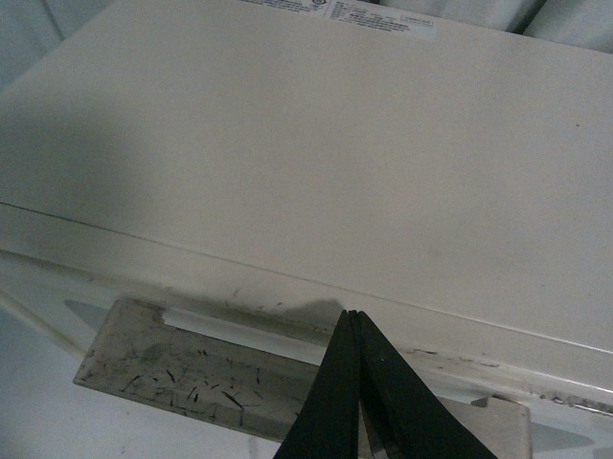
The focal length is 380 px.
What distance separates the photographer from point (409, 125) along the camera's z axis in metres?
0.163

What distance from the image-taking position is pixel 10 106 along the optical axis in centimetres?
15.1

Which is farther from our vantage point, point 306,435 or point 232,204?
point 232,204

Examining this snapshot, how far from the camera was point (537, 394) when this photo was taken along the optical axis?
107 millimetres

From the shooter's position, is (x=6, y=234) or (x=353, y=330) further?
(x=6, y=234)

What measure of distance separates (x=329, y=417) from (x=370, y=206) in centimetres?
8.3

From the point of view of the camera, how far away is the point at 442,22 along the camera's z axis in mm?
219

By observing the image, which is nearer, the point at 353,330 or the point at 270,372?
the point at 353,330

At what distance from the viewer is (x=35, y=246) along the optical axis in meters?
0.116

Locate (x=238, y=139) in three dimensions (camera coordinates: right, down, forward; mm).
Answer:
(-27, -37, 150)

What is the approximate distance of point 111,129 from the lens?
14.8 cm

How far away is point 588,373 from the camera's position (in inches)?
4.15

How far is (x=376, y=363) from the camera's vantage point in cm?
7.8

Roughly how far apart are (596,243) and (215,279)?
5.16 inches

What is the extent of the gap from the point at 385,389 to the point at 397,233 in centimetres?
6.6

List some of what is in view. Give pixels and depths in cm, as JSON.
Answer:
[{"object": "scratched handle", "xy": [183, 367], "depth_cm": 11.5}]

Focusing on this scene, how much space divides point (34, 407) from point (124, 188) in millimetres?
238

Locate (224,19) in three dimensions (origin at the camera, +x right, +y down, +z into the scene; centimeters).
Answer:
(-4.5, -11.6, 20.4)
